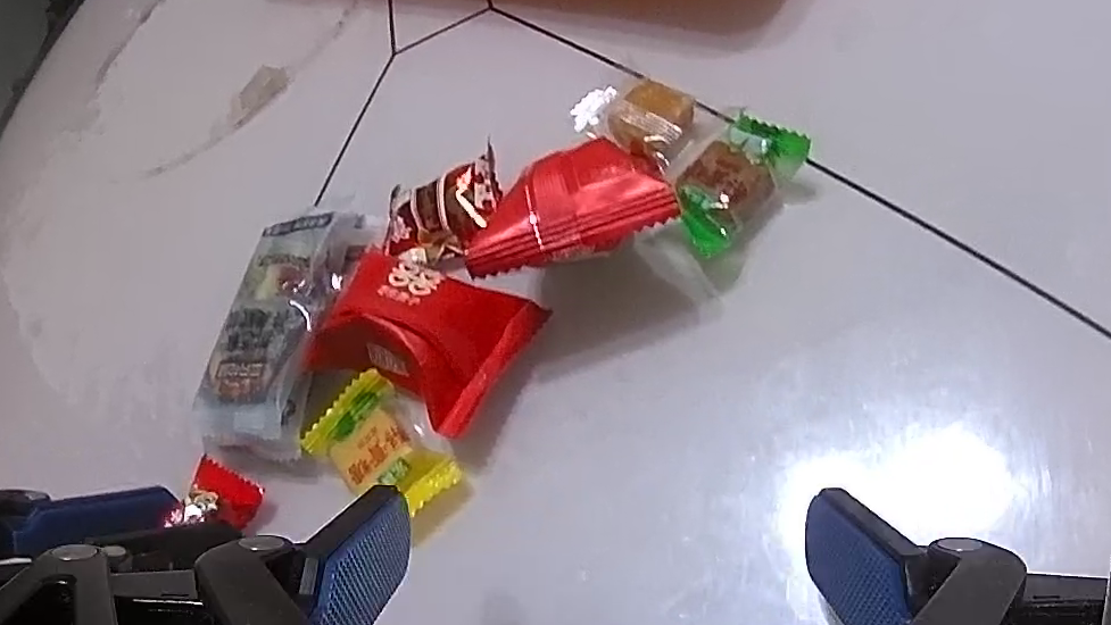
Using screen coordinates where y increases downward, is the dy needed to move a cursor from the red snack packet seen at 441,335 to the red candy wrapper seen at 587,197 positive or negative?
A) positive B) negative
B)
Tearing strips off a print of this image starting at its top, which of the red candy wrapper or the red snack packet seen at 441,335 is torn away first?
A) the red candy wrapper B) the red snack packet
A)
